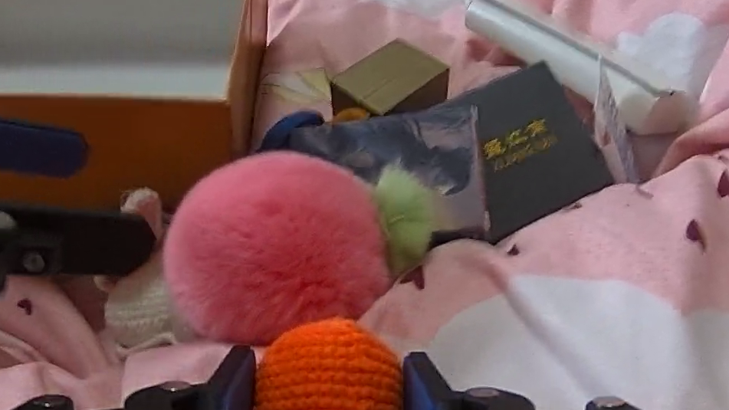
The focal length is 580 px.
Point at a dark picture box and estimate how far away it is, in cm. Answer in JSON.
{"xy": [395, 150], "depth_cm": 25.4}
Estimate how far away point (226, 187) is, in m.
0.204
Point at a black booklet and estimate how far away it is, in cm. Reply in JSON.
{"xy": [541, 150], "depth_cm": 26.3}
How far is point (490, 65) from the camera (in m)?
0.380
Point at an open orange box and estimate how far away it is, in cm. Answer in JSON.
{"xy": [181, 127], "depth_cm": 26.1}
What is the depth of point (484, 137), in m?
0.269
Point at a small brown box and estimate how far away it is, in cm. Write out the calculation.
Location: (392, 85)
Opposite edges: (330, 85), (448, 69)
Span in pixels = sqrt((448 - 330)**2 + (85 - 69)**2) = 119 px
Actual span ~ 7.0 cm
Depth = focal length * actual span / span in pixels = 580 * 7.0 / 119 = 34.1 cm
